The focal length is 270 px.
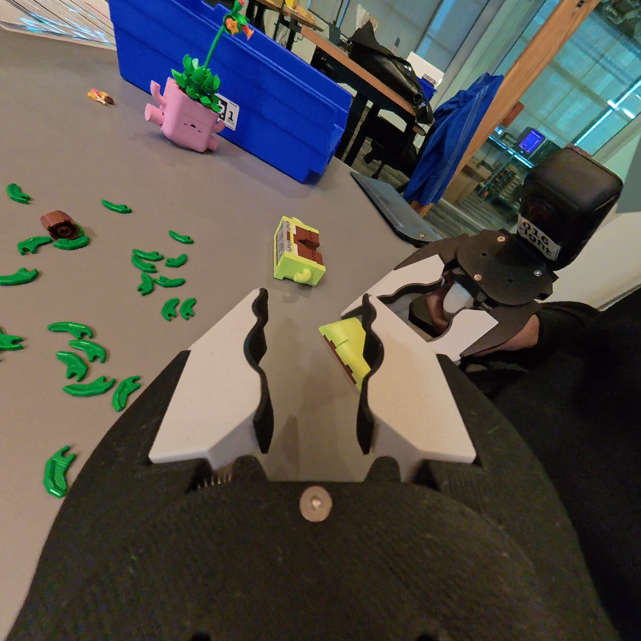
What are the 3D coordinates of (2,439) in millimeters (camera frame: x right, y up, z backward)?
(-131, -49, -111)

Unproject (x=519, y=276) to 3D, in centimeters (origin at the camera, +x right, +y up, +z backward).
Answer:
(15.7, 3.5, -21.2)

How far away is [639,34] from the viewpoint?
3.549 meters

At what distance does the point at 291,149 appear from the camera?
36.7cm

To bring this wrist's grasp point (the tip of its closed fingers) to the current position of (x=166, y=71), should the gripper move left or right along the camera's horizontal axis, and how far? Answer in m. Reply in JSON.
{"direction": "left", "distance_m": 0.190}

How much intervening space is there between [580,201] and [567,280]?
3147 mm

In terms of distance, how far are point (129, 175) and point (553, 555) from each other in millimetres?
338

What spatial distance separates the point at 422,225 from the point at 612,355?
0.366 metres

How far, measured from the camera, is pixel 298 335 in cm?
21.8

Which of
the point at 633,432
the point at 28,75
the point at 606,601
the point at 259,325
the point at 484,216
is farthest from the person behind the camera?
the point at 484,216

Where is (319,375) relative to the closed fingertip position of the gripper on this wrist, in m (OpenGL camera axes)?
(-0.001, -0.056, -0.051)

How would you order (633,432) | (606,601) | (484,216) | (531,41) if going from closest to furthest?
(606,601) < (633,432) < (531,41) < (484,216)

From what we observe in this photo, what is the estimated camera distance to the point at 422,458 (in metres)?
0.062

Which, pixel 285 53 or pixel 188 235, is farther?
pixel 285 53

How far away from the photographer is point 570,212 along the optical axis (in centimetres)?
14.7

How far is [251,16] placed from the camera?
3016 millimetres

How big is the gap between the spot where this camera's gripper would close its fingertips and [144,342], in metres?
0.109

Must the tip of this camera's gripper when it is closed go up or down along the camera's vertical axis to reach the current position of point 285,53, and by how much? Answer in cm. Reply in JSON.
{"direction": "up", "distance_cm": 42.8}

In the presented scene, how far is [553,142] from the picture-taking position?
14.887 feet

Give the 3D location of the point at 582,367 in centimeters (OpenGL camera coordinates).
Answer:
(20.7, -3.7, -21.2)

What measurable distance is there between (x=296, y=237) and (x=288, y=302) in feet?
0.217

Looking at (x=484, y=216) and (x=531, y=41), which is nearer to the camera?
(x=531, y=41)

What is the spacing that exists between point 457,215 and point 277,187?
13.371 feet

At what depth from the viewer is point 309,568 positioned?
0.043 m

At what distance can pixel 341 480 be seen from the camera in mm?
163

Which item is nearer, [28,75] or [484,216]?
[28,75]

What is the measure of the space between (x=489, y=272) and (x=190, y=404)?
0.234 metres
